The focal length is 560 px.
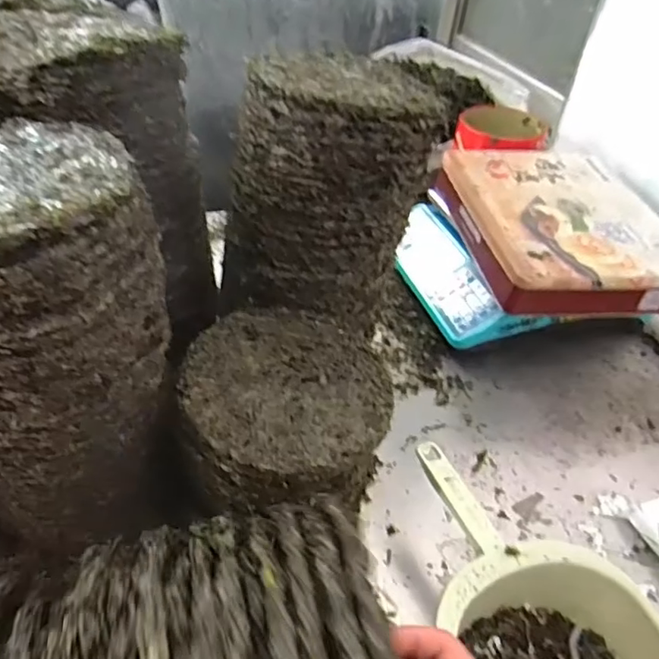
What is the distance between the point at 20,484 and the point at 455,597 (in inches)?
15.38

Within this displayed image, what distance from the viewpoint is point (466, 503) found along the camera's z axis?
54.0 centimetres

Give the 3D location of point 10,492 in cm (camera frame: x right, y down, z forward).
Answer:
(-28.5, 14.6, 46.8)

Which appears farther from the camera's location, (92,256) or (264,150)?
(264,150)

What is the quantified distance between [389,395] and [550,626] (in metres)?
0.277

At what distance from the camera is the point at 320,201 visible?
0.569m

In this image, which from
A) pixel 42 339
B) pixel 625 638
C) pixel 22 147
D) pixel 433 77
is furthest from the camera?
pixel 433 77

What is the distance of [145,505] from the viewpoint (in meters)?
0.557

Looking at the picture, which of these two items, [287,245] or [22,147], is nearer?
[22,147]

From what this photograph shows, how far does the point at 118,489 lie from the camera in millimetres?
525

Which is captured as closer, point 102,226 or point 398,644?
point 398,644

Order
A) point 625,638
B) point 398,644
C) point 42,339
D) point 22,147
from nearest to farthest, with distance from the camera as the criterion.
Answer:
point 398,644 → point 42,339 → point 22,147 → point 625,638

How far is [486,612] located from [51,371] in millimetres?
465

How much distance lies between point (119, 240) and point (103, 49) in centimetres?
24.5

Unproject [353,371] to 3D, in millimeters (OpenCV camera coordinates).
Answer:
(23, 45, 562)

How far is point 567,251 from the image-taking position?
0.819 metres

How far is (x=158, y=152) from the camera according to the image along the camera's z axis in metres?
0.642

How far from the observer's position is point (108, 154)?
44.1 cm

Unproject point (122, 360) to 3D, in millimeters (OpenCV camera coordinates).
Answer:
(-166, 26, 439)

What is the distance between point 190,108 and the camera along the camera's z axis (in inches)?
67.27

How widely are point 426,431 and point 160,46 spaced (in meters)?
0.541

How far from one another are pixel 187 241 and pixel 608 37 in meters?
1.023

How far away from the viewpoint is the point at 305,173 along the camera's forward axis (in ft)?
1.811
